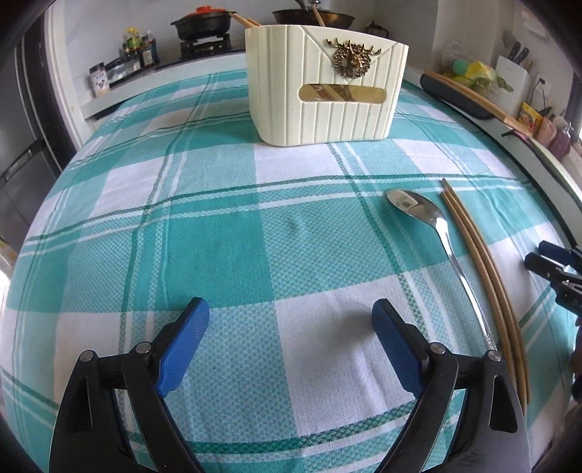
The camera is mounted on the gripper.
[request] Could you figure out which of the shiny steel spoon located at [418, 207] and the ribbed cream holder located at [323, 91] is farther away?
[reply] the ribbed cream holder
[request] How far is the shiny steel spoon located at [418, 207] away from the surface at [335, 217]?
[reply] 66 millimeters
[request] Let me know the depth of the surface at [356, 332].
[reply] 109 millimeters
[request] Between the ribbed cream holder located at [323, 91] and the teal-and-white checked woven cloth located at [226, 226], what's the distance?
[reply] 150 millimeters
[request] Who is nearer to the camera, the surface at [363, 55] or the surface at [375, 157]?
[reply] the surface at [363, 55]
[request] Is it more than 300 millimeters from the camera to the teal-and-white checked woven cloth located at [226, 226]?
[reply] no
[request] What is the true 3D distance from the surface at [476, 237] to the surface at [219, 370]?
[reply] 213 millimeters
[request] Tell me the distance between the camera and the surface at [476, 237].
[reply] 143 millimeters
